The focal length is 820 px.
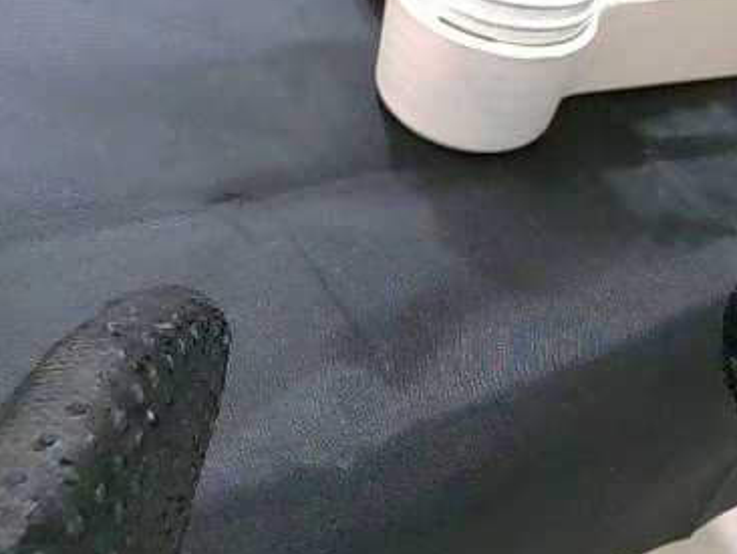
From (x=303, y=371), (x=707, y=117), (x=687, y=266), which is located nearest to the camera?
(x=303, y=371)

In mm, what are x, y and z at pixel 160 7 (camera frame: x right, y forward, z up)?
(-64, 251, 84)

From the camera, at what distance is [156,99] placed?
22.6 cm

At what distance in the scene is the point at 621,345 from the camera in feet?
0.665

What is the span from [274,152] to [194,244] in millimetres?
38

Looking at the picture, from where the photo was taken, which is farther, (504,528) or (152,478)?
(504,528)

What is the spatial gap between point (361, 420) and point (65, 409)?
0.378 feet

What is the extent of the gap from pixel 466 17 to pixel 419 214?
0.052 m

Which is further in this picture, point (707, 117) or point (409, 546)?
point (707, 117)

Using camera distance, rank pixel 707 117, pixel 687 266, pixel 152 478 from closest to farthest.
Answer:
1. pixel 152 478
2. pixel 687 266
3. pixel 707 117

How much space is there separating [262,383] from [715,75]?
18.8cm

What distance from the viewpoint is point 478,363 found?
0.194m

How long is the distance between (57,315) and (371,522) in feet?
0.273

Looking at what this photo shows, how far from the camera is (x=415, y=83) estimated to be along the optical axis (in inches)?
8.77

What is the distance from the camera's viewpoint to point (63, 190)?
0.204 m

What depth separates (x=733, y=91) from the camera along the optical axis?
26.8 centimetres

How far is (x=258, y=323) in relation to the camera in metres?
0.190

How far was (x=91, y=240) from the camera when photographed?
196 mm

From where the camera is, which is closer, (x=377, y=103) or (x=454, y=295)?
(x=454, y=295)

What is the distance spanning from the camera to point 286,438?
0.579 ft

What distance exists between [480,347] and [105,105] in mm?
120

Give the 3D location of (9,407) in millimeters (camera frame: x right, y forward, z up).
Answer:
(-31, 74, -11)

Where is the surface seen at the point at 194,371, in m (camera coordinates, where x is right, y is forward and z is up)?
(-0.019, 0.091, -0.010)
